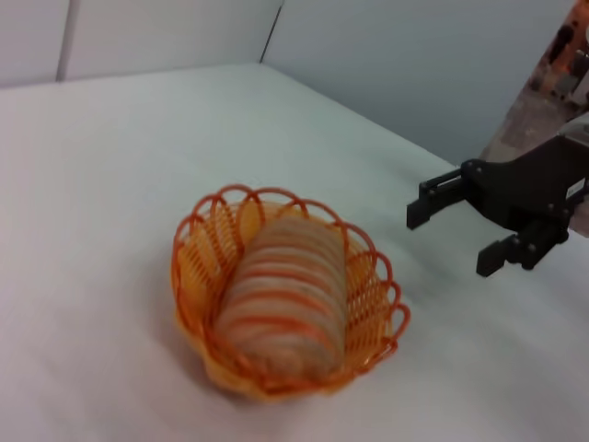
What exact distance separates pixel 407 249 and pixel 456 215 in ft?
0.497

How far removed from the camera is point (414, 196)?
0.634 m

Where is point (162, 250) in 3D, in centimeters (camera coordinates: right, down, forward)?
(-8.2, 1.8, 36.4)

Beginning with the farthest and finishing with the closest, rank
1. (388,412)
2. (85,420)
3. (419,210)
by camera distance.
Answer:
(419,210) > (388,412) > (85,420)

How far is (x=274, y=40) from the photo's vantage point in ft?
2.795

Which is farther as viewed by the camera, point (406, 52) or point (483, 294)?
point (406, 52)

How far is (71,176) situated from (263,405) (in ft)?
0.714

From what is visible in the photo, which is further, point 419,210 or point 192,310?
point 419,210

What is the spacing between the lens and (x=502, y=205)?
0.407 metres

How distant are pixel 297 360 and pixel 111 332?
0.328 ft

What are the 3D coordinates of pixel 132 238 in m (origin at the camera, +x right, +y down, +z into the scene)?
(-0.100, 0.009, 0.364)

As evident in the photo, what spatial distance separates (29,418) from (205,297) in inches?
4.30

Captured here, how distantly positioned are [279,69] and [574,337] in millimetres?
569

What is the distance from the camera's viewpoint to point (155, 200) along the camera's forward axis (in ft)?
1.357

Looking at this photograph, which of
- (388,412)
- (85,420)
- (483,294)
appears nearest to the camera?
(85,420)

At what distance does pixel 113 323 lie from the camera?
0.294 metres

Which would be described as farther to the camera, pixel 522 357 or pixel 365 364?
pixel 522 357

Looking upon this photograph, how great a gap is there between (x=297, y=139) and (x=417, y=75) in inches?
10.79

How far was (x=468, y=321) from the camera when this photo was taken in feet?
1.455

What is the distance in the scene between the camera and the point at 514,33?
76.4 centimetres

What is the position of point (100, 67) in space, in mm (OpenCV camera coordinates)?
(-186, -155, 560)

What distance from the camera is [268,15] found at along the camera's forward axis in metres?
0.804

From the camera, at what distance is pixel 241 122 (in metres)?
0.619
